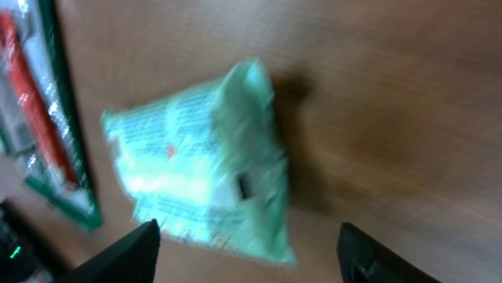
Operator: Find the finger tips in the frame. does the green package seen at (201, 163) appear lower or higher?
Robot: The green package seen at (201, 163) is higher in the frame.
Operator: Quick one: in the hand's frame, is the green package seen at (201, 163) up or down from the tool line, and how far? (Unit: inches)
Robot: You'd move 0.8 inches up.
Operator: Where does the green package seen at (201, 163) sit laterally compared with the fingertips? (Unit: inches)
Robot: Close to 0.7 inches left.
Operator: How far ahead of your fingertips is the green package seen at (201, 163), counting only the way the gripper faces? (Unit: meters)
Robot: Still 0.015 meters.
